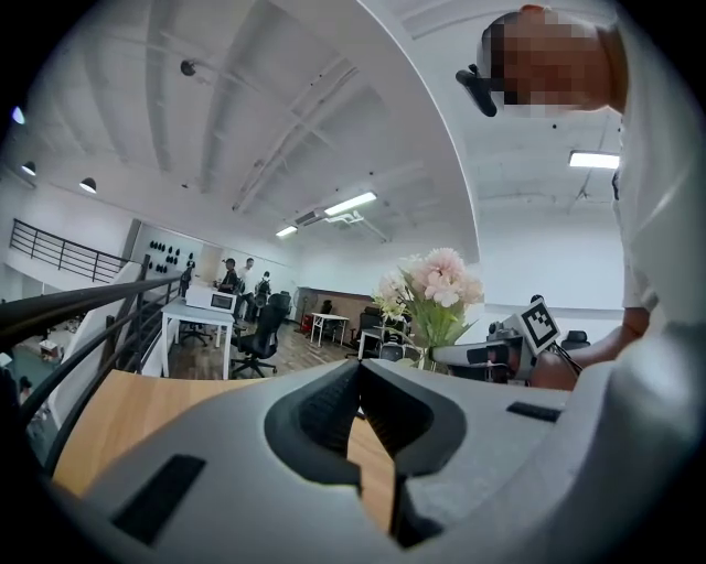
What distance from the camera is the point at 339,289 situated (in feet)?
14.83

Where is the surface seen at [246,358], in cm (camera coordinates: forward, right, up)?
(183.8, -141.3, -103.9)

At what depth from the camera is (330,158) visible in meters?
2.38

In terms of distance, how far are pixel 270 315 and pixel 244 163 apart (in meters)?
3.10

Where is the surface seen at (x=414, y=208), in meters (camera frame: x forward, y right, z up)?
(3.139, 1.208, 1.441)

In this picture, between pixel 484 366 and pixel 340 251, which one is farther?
pixel 340 251

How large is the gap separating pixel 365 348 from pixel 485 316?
2218 mm

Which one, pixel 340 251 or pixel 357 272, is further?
pixel 340 251

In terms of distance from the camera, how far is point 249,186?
320.6 centimetres

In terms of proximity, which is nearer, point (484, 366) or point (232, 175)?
point (484, 366)

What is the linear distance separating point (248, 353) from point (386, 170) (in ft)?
11.10

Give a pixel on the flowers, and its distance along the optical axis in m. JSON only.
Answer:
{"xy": [435, 289], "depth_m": 0.212}

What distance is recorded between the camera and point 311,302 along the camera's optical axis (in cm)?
516.1

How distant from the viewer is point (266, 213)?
4726 millimetres

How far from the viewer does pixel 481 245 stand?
2.47 m

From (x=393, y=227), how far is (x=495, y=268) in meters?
2.34

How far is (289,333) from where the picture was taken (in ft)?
14.09

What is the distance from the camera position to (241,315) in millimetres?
4532
